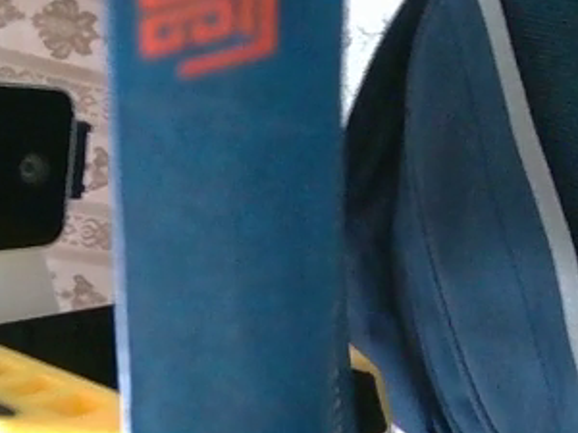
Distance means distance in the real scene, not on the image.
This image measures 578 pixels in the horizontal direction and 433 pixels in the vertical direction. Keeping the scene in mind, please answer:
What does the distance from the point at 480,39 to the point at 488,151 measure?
0.05 metres

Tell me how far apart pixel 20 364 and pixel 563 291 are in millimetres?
187

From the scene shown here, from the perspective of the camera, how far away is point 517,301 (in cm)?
28.3

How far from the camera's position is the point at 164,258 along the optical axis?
4.6 centimetres

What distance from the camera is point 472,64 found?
32.7cm

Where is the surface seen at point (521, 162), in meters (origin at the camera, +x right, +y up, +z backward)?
(0.086, 0.020, -0.293)

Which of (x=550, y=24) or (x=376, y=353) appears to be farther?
(x=376, y=353)

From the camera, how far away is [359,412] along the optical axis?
16.4 cm

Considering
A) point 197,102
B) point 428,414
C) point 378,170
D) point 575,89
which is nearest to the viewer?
point 197,102

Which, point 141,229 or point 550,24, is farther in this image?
point 550,24

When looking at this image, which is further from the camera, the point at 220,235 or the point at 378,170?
the point at 378,170

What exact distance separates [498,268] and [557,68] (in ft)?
0.25

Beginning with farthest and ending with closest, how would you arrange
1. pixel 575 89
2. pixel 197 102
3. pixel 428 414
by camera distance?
pixel 428 414, pixel 575 89, pixel 197 102

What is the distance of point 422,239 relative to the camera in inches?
13.02

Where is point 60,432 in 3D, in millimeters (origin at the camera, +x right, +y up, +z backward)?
(-35, -33, -111)

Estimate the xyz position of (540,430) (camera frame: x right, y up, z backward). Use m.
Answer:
(0.086, -0.074, -0.265)

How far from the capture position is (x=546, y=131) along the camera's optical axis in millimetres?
287

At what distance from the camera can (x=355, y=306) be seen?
14.67 inches

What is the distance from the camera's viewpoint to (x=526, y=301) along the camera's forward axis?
27.6 cm

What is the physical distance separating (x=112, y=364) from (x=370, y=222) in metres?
0.21

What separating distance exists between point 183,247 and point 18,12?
806mm

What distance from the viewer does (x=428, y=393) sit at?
12.91 inches
